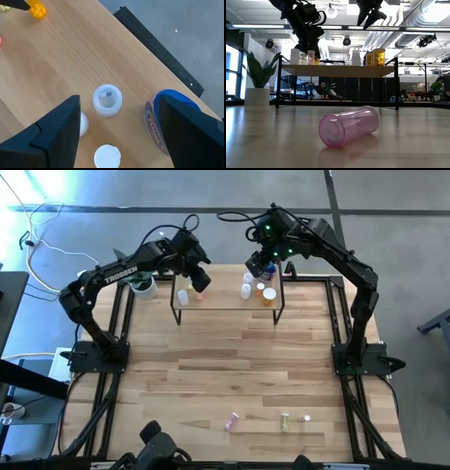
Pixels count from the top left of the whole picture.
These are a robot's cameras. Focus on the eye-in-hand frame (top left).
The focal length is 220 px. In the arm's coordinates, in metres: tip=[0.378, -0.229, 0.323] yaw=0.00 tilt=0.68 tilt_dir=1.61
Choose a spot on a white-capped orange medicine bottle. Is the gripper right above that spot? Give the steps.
White-capped orange medicine bottle: pixel (37, 11)
Going straight down, the gripper lands at: (115, 124)
Offset right in the picture ~ -0.112 m
Offset up in the picture ~ 0.161 m
Picture right, in the arm's axes = (cos(yaw), sin(yaw)) = (cos(0.00), sin(0.00)) = (1.000, 0.000)
Picture up, in the arm's axes = (-sin(yaw), cos(yaw)) = (0.000, 1.000)
Move = offset right * picture right + offset up * picture up = -0.112 * (1.000, 0.000) + 0.161 * (0.000, 1.000) = (-0.112, 0.161) m
New position = tip + move = (0.378, -0.229) + (-0.112, 0.161) = (0.266, -0.068) m
Distance to move = sqrt((-0.112)**2 + 0.161**2) = 0.196 m
Lined up (within 0.02 m)? 0.196 >= 0.02, so no
